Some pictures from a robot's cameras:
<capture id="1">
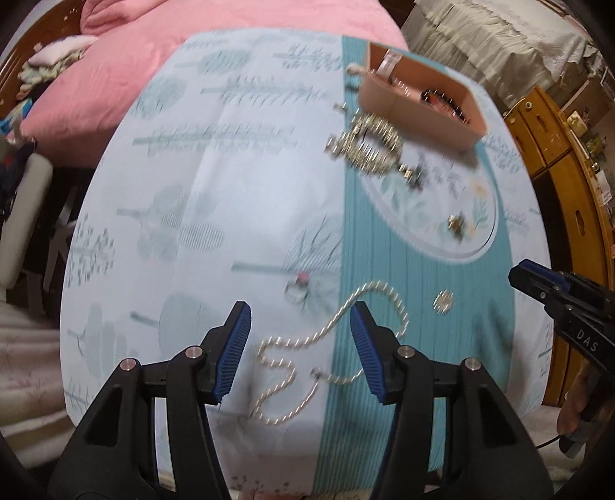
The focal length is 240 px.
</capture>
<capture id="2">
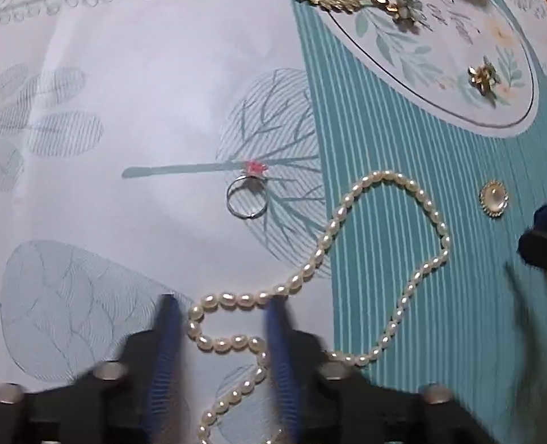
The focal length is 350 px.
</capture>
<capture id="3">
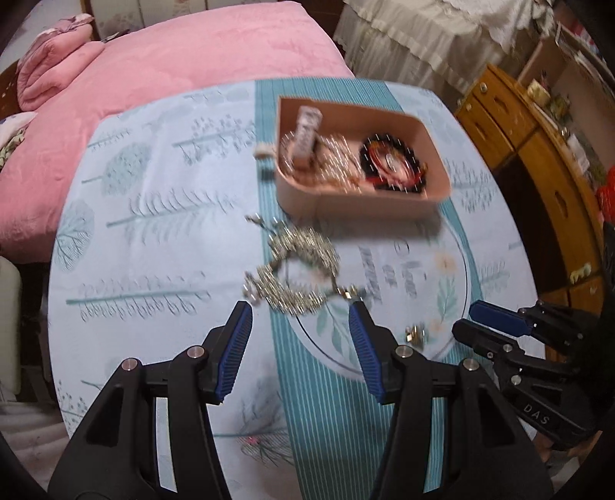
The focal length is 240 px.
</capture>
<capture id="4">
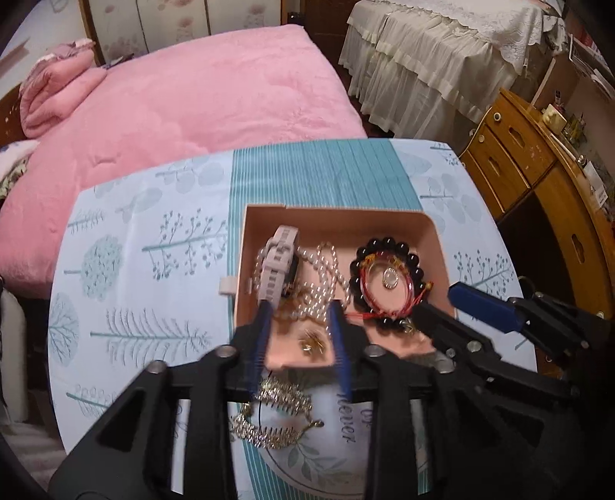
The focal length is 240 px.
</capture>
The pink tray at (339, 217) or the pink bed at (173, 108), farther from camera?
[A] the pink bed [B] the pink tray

A

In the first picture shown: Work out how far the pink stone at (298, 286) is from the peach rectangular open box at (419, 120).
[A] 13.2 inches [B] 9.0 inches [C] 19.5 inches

B

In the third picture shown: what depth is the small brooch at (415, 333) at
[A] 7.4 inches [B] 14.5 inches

A

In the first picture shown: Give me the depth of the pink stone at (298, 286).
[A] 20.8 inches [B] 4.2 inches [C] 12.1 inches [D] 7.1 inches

D

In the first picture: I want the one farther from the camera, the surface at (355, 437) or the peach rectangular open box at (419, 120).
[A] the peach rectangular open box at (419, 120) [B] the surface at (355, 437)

A

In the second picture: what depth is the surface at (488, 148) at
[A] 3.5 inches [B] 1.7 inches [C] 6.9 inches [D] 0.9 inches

C

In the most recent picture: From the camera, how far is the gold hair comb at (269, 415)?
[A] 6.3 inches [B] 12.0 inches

A

